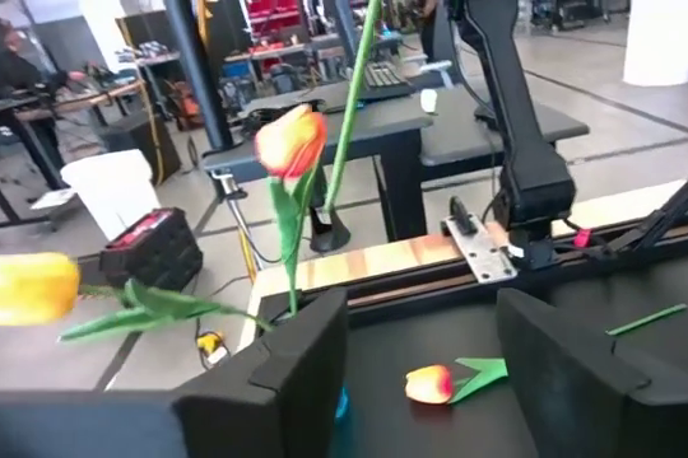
the yellow tulip located at [28, 284] approach depth from the fingertips (cm)	8
the yellow tulip located at [28, 284] horizontal offset from tool tip (cm; use signs: + is left)	18
